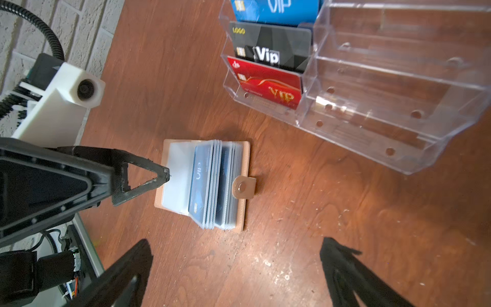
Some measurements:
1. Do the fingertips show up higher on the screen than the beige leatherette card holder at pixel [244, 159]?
no
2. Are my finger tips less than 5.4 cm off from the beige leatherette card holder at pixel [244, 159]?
no
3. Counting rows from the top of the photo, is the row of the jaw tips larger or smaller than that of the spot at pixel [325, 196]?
larger
